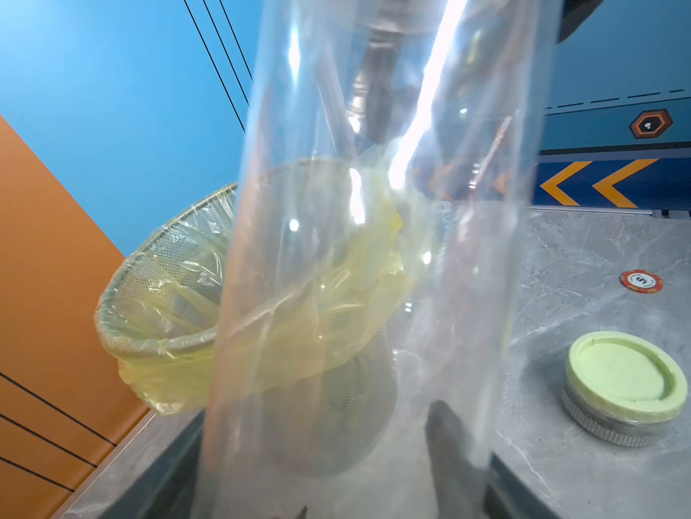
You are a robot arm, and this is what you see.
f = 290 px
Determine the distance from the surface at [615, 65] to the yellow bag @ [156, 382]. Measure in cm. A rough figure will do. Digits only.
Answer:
72
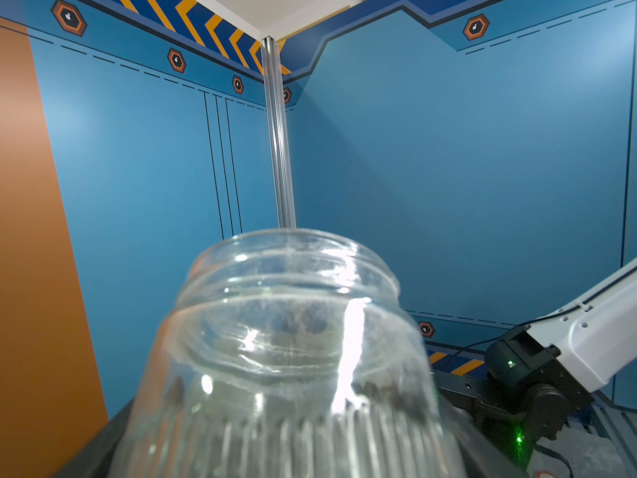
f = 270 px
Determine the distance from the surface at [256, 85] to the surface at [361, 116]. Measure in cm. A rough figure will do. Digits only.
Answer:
33
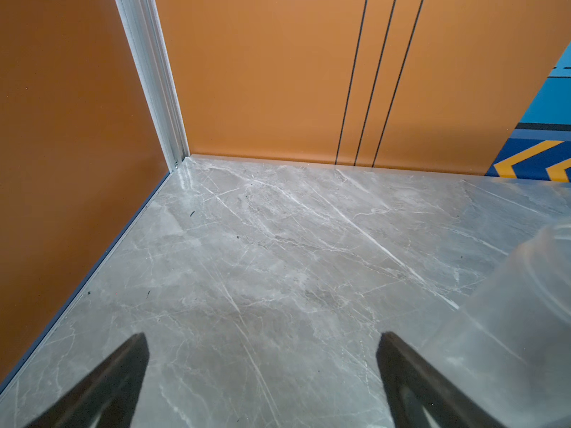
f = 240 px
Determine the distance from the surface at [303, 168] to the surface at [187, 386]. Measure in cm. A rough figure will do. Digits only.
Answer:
36
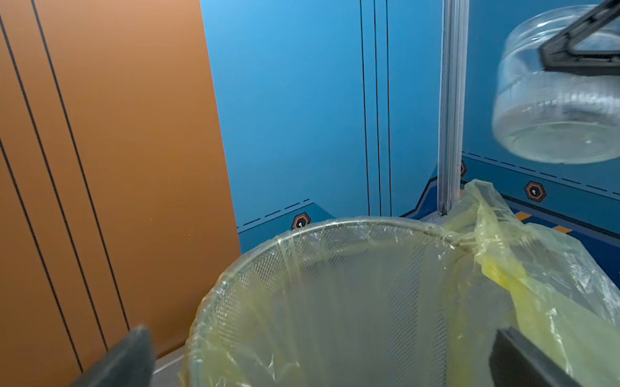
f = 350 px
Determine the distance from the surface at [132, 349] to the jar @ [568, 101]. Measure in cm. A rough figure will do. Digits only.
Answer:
22
